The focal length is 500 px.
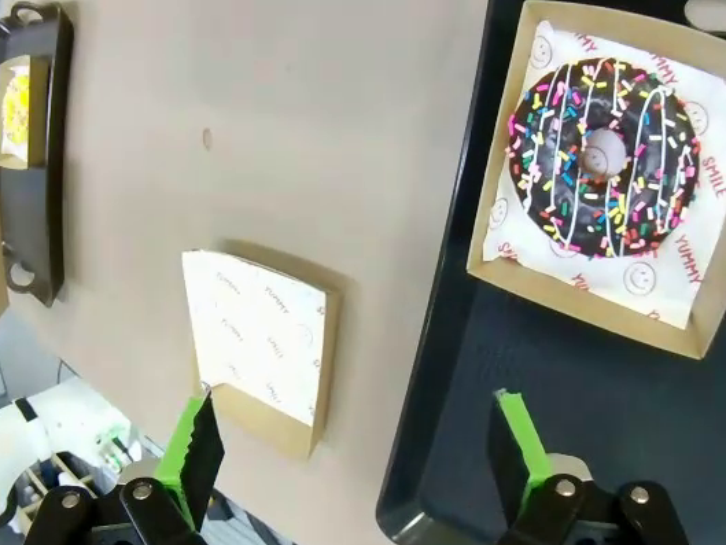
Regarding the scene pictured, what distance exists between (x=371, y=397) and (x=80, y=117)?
43.7 cm

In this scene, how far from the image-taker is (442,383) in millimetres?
309

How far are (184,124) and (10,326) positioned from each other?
11.526 feet

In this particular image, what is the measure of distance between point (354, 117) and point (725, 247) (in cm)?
23.3

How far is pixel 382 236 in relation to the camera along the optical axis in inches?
12.68

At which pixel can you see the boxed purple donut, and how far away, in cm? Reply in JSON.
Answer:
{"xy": [605, 155], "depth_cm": 20.1}

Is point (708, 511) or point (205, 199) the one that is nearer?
point (708, 511)

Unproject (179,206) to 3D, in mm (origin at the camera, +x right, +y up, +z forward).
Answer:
(-162, 58, 417)

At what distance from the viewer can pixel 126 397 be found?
54.1 cm

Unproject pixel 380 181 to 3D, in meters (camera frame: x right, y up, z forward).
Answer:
(0.012, 0.058, 0.314)

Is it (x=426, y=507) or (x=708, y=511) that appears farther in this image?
(x=426, y=507)

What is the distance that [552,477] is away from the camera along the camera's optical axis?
0.094 metres

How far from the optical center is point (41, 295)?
58.0 cm

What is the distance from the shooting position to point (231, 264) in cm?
36.3

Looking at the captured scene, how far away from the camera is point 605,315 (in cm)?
22.7

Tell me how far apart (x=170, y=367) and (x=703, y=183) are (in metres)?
0.475

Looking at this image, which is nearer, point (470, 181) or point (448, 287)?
point (470, 181)

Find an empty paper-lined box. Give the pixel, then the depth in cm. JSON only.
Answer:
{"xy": [262, 348], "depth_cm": 39.6}

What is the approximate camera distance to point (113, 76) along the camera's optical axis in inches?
17.15
